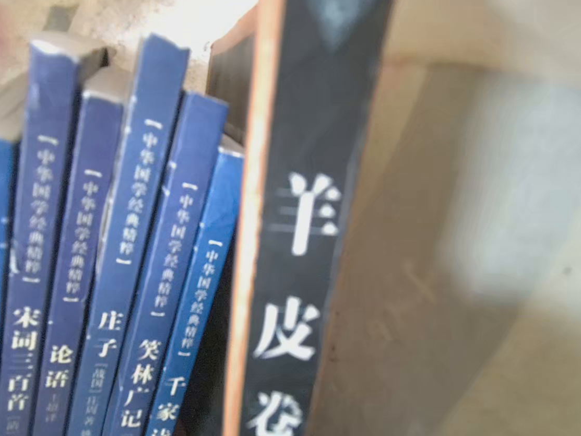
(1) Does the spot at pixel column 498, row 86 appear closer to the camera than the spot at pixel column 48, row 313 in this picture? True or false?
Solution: False.
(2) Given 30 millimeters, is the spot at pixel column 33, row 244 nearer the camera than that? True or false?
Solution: False.
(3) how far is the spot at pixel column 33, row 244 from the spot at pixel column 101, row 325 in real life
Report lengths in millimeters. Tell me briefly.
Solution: 27 millimeters
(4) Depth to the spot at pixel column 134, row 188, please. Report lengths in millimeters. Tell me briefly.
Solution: Close to 79 millimeters.
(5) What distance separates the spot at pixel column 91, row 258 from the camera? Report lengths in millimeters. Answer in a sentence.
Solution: I'd say 86 millimeters.
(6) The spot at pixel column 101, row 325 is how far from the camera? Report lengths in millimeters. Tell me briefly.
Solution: 90 millimeters.
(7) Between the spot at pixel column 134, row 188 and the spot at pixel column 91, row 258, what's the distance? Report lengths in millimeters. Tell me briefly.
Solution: Roughly 23 millimeters.
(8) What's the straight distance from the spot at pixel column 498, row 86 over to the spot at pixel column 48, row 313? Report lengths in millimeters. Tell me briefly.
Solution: 137 millimeters or so.
